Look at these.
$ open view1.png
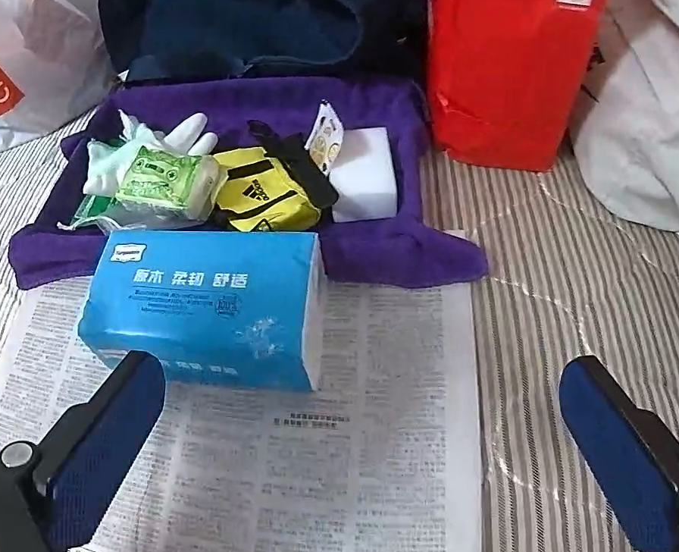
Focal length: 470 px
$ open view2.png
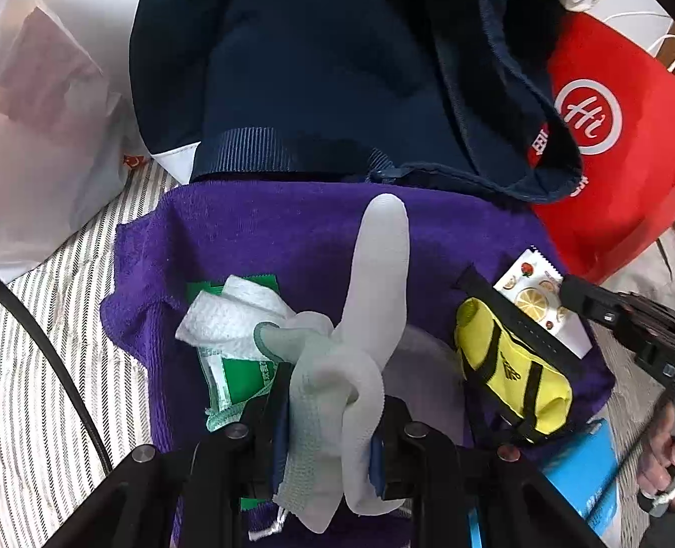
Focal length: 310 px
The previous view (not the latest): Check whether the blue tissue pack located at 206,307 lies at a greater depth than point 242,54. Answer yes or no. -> No.
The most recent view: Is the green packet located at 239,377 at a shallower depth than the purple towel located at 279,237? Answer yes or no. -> Yes.
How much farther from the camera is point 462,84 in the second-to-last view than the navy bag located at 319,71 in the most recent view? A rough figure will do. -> 134mm.
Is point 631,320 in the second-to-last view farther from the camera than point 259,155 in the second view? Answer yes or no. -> Yes.
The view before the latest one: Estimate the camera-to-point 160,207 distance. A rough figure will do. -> 331mm.
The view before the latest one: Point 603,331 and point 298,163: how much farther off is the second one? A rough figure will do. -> 87mm.
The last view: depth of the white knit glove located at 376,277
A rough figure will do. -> 97mm.
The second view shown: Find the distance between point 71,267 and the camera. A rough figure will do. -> 154mm.
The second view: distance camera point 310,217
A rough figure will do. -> 198mm.
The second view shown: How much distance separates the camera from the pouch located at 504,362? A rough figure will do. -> 176mm.
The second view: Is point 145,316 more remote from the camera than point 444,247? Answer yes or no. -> No.
